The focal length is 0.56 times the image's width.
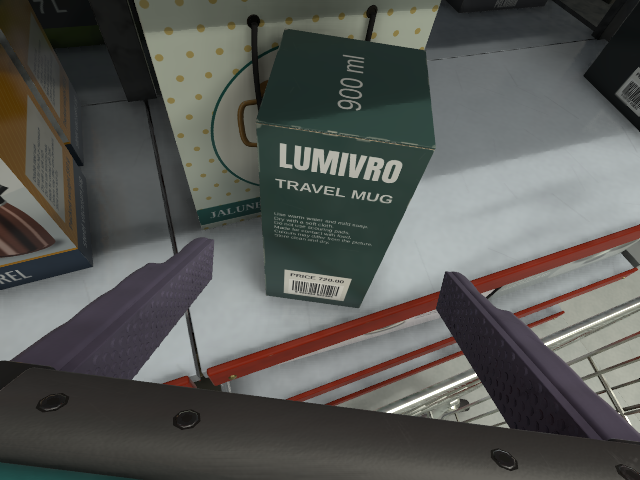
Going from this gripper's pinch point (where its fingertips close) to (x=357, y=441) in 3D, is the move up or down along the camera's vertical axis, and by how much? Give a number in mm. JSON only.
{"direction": "down", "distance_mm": 17}

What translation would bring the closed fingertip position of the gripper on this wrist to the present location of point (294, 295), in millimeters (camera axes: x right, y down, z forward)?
(-35, 47, 232)

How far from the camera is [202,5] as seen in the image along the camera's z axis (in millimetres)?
274

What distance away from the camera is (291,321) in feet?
1.424

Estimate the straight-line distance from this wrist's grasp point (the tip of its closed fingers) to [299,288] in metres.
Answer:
0.220

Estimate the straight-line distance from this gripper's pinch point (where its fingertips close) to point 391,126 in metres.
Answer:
0.109

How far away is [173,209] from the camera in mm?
505

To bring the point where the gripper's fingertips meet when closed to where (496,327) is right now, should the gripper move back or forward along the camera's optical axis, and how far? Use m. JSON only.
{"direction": "back", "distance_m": 0.062}

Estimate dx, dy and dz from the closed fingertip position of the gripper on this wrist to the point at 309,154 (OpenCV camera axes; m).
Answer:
(-0.011, -0.078, 0.043)

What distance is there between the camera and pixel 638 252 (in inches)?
39.85

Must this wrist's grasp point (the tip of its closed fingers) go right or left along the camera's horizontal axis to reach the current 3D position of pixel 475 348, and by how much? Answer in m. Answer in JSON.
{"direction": "right", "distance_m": 0.062}

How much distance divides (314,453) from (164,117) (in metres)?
0.644

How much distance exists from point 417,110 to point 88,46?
2.361 ft

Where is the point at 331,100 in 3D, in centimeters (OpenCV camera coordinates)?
(0.8, -9.5, 25.0)

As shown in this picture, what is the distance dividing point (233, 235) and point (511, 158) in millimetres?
487

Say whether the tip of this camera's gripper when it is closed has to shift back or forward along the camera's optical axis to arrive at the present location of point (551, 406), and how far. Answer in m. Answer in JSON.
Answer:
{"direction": "back", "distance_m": 0.101}

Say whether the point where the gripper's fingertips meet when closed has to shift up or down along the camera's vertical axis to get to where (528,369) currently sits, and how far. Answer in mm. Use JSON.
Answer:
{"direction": "down", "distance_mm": 23}

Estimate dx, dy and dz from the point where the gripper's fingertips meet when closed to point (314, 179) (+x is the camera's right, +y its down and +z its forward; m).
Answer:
(-0.008, -0.064, 0.062)

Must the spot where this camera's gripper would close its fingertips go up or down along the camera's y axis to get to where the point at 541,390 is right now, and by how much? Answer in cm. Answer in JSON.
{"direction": "down", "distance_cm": 2.6}

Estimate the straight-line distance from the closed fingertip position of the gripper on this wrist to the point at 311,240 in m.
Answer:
0.132
